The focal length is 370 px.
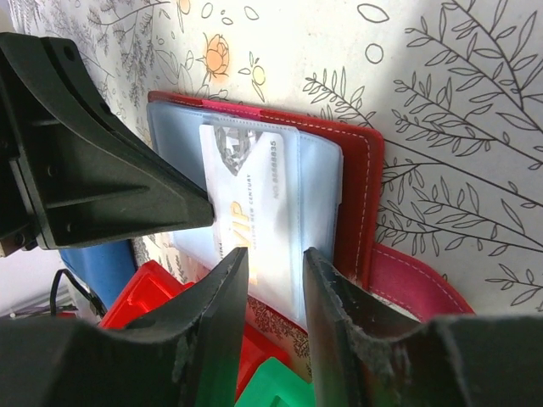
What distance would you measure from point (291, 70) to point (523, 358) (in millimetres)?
127

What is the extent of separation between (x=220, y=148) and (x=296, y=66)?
55 millimetres

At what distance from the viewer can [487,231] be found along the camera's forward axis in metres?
0.103

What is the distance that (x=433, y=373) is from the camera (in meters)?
0.033

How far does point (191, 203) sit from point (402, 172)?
10.9 cm

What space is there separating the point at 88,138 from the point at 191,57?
2.51 inches

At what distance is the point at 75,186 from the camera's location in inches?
7.35

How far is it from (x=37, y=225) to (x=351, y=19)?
16.9cm

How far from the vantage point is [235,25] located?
0.505 ft

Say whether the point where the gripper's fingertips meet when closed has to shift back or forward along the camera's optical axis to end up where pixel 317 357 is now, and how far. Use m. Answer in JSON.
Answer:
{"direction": "back", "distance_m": 0.052}

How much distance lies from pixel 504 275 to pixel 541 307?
1.2 cm

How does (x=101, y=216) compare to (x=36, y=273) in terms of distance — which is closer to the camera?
(x=101, y=216)

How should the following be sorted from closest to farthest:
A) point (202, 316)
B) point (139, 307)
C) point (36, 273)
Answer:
point (202, 316) → point (139, 307) → point (36, 273)

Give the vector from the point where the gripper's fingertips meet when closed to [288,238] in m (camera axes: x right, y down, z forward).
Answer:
(0.006, -0.005, 0.008)

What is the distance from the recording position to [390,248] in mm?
130

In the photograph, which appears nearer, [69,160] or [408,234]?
[408,234]

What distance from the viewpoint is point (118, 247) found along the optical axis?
1.131 feet

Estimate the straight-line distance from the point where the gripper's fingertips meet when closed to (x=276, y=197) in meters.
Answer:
0.023

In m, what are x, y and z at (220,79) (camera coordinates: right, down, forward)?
(-0.024, -0.058, 0.173)

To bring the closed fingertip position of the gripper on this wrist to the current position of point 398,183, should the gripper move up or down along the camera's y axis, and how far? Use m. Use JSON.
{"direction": "up", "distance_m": 0.027}

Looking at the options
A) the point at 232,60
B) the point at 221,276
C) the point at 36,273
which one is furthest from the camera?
the point at 36,273

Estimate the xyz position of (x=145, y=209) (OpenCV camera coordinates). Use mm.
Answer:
(-65, 3, 190)

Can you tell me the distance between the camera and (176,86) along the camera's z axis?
0.204 meters

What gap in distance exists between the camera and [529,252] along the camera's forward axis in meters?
0.096

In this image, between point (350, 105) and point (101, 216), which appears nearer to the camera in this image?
point (350, 105)

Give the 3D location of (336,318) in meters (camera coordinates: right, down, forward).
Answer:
(0.013, 0.024, 0.075)

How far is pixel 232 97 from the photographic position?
171 mm
